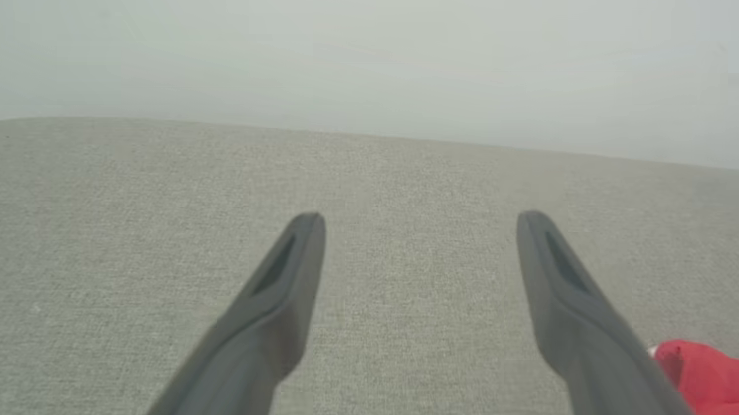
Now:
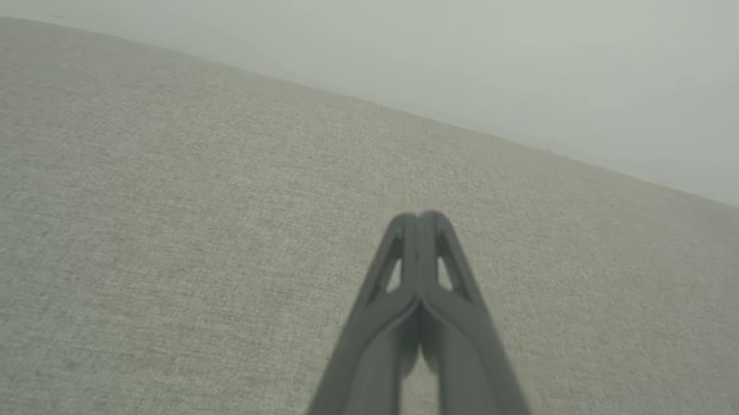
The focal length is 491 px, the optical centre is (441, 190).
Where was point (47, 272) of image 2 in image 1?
[117, 358]
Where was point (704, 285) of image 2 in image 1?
[697, 259]
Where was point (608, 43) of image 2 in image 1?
[580, 33]
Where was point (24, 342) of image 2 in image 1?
out of view
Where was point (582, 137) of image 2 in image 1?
[572, 125]
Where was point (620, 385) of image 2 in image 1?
hidden
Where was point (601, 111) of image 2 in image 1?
[585, 97]
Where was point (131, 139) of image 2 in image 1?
[159, 221]
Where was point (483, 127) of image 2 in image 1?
[476, 132]
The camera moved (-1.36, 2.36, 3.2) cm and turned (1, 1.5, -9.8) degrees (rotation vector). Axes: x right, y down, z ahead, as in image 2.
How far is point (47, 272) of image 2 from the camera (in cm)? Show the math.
In image 1: (117, 358)
Lens distortion: too large to triangulate
Depth by eye: about 20.0 cm
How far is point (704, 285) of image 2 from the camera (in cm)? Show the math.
In image 1: (697, 259)
Lens distortion: small
Without the rotation = (697, 259) rotated by (-1, -1.5, 9.8) degrees = (666, 308)
Disparity in x = 666 - 704 = -38 px
Pixels from centre = 666 - 441 = 225 px
Depth = (focal length * move right - pixels from centre * move ahead) / disparity = (491 * (-1.36) - 225 * 3.2) / (-38) = (-667.76 - 720) / (-38) = -1387.76 / (-38) = 36.5 cm
